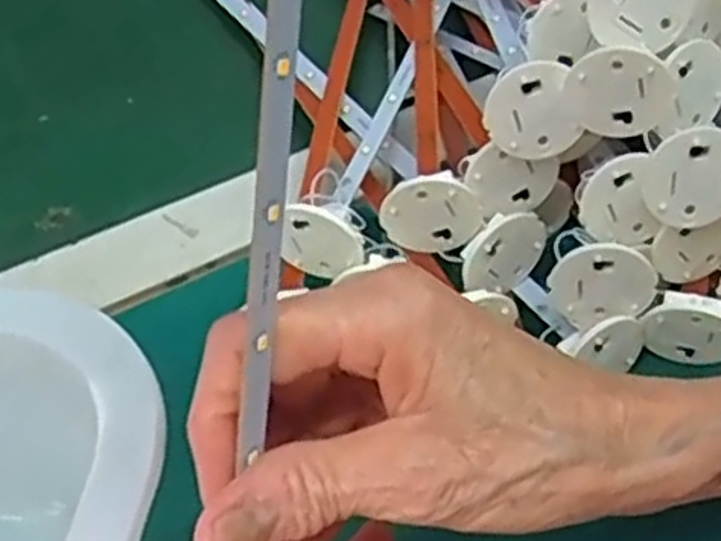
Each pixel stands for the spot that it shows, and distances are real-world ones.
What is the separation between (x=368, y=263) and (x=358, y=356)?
13.3 cm

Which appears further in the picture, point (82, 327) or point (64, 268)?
point (64, 268)

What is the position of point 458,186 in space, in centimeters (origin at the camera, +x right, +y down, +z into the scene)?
(3.7, -3.1, 34.6)

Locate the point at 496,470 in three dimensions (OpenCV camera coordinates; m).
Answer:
(0.033, 0.048, 0.226)

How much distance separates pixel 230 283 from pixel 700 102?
0.688 ft

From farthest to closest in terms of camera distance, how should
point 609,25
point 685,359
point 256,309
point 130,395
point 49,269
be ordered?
point 49,269, point 685,359, point 609,25, point 130,395, point 256,309

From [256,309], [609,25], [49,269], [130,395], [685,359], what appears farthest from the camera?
[49,269]

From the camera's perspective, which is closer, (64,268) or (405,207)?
(405,207)

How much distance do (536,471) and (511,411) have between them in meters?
0.02

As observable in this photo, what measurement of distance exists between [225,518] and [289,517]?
1.5cm

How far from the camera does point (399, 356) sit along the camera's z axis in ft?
0.76

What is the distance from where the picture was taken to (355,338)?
23.1cm

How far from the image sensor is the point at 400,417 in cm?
23.6

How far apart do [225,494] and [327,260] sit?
14.9 centimetres

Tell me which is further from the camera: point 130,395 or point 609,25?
point 609,25

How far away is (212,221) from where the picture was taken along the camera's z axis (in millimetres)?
425

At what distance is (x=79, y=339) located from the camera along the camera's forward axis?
290 millimetres

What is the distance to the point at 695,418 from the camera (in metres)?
0.24

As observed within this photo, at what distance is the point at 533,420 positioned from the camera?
227 millimetres

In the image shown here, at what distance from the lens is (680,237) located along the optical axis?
1.104 feet

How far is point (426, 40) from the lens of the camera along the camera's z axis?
17.05 inches

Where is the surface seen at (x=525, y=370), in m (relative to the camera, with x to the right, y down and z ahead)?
(0.042, 0.025, 0.234)
